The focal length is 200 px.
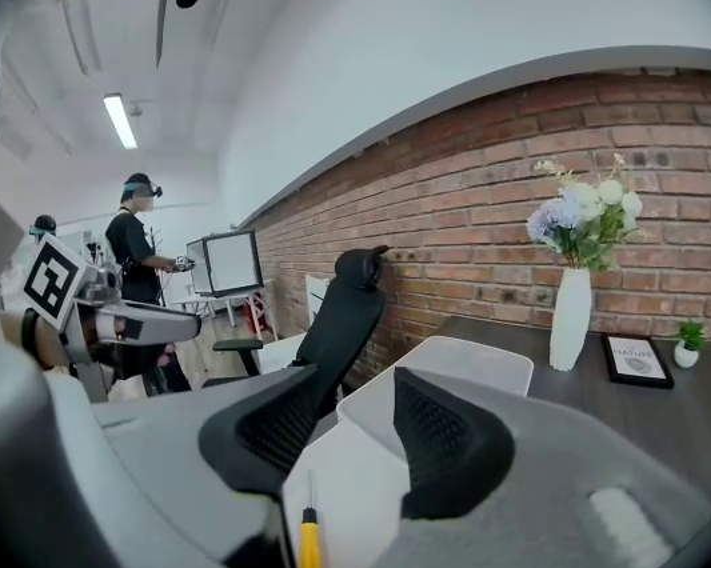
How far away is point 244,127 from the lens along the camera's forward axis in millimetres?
1490

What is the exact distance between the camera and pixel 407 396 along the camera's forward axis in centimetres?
9.6

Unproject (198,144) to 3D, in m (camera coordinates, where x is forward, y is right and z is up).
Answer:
(2.363, -2.604, 2.245)

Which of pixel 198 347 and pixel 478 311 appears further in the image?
pixel 198 347

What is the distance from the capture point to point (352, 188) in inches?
34.40

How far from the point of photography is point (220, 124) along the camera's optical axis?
2.061 m

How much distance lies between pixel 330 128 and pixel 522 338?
994 mm

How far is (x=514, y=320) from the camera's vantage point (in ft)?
1.675

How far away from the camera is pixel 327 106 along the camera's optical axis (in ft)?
2.202

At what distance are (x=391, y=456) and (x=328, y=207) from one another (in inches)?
41.96

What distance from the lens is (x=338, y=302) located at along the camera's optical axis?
0.822 metres

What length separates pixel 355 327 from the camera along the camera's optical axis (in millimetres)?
623

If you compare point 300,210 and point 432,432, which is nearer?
point 432,432

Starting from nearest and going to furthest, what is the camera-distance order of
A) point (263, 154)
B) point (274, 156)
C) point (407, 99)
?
point (407, 99), point (274, 156), point (263, 154)

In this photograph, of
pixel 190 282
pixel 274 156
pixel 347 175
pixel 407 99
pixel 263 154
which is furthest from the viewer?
pixel 190 282

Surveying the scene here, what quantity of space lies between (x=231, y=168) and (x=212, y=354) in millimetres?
2265

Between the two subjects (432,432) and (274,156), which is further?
(274,156)

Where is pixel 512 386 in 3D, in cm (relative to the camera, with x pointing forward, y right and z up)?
(22.3, 21.6, -14.4)

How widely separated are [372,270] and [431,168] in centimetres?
39.6

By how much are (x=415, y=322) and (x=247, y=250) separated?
1256 mm

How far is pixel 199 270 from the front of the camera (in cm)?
141.1

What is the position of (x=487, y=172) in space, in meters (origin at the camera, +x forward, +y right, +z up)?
(0.467, 0.380, 0.314)

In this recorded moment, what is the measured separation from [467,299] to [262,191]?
154.2 cm
